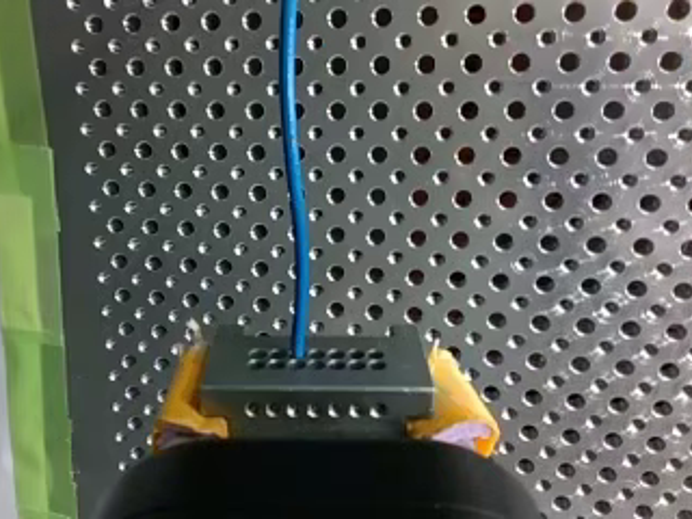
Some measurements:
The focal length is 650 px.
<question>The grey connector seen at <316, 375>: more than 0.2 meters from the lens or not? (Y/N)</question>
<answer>N</answer>
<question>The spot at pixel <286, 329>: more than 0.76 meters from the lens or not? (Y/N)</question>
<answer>N</answer>
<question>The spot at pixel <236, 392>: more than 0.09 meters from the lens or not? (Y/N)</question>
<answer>Y</answer>
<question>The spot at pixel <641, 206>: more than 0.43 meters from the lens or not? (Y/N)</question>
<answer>N</answer>
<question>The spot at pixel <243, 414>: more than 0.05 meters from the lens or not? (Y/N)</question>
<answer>Y</answer>
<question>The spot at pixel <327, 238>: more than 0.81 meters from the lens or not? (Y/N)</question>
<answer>N</answer>
